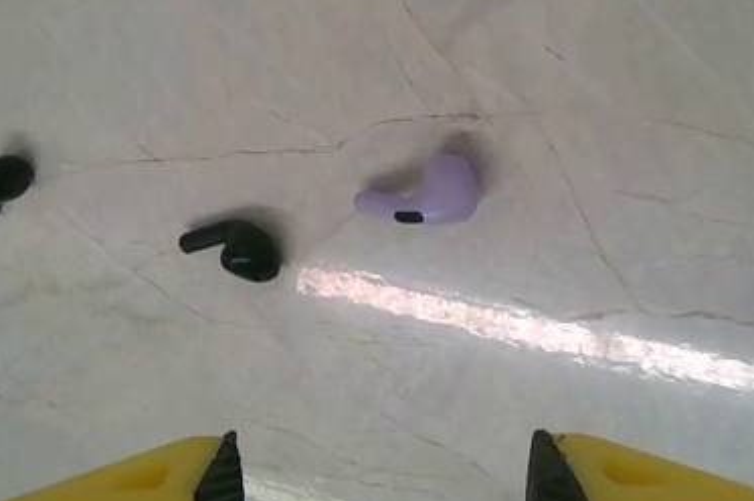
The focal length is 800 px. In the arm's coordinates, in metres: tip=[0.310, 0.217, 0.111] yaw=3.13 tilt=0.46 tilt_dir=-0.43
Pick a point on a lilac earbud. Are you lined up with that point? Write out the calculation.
Lilac earbud: pixel (445, 198)
Where the gripper would land: (559, 219)
Offset right in the image ≈ -0.024 m
Offset up in the image ≈ 0.005 m
Image right, in the arm's axes = (cos(yaw), sin(yaw)) = (cos(3.13), sin(3.13)) = (-1.000, 0.012)
Image up, in the arm's axes = (-sin(yaw), cos(yaw)) = (-0.012, -1.000)
Move = offset right × image right + offset up × image up = -0.024 × (-1.000, 0.012) + 0.005 × (-0.012, -1.000) = (0.024, -0.005) m
Goal = tip + move = (0.310, 0.217) + (0.024, -0.005) = (0.334, 0.212) m
Distance to move = √(0.024² + (-0.005)²) = 0.025 m
Lined up (within 0.02 m)? 0.025 ≥ 0.02, so no
